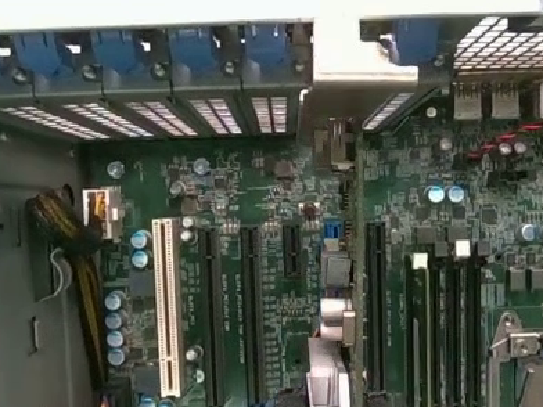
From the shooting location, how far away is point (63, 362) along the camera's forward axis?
0.784 ft

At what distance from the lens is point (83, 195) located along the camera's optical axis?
0.249 meters

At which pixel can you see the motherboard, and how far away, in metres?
(270, 211), 0.270 metres

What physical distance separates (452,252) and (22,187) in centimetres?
18.9

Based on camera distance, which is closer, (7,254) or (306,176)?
(7,254)

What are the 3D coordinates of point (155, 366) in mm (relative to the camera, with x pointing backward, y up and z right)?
(-268, -81, -57)

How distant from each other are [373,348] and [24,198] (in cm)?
17.2

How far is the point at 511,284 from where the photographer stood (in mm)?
259

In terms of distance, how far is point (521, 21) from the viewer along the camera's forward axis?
13.6 cm

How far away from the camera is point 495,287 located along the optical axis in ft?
0.872

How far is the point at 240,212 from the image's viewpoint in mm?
270

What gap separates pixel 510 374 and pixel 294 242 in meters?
0.129

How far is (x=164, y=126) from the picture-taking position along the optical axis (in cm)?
23.0

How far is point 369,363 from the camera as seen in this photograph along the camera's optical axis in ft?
0.874

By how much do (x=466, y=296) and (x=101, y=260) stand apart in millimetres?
182

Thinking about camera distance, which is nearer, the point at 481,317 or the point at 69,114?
the point at 69,114

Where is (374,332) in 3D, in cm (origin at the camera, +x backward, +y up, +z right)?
(-26.7, -6.5, 5.2)

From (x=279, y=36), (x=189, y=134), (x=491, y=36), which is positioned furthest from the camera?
(x=189, y=134)
